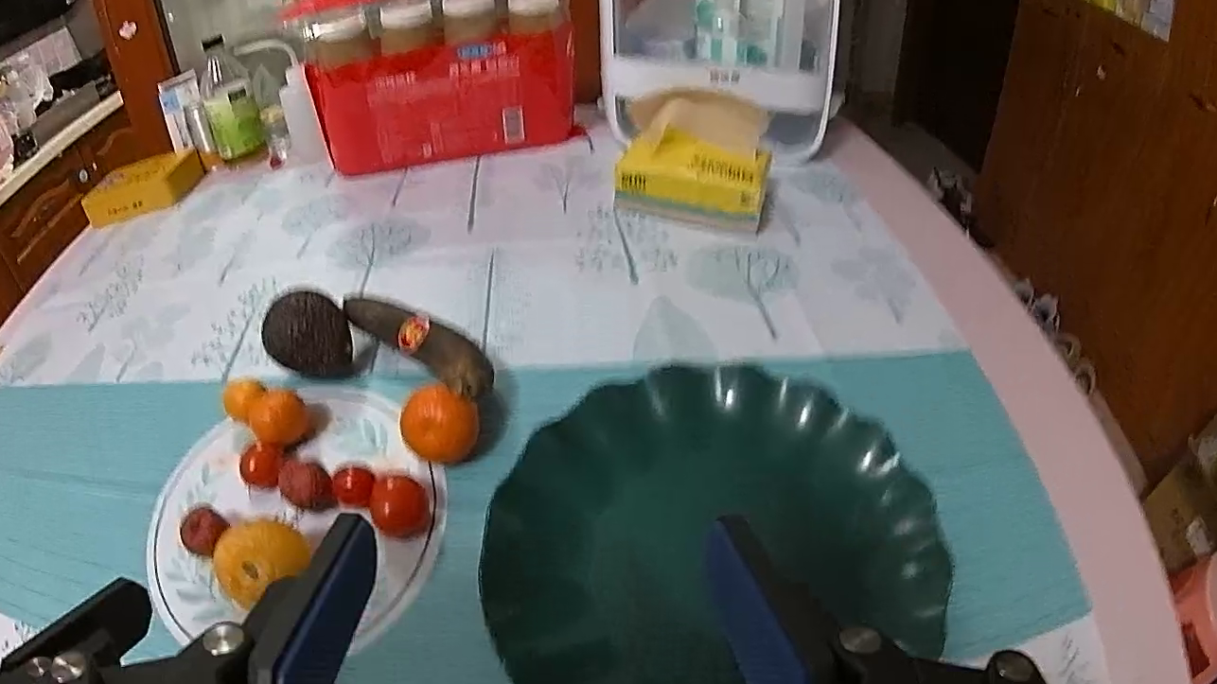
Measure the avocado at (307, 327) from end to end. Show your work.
Real size ~ 5.9 cm
Opposite edges: (307, 289), (307, 376)
Size in pixels = 376 - 289 = 87 px
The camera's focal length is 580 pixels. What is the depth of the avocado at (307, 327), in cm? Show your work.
Distance = focal length * real size / size in pixels = 580 * 5.9 / 87 = 39.3 cm
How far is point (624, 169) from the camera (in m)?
0.493
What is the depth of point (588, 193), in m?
0.552
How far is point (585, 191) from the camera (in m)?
0.555
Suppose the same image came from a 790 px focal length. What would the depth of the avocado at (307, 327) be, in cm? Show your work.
Distance = focal length * real size / size in pixels = 790 * 5.9 / 87 = 53.6 cm
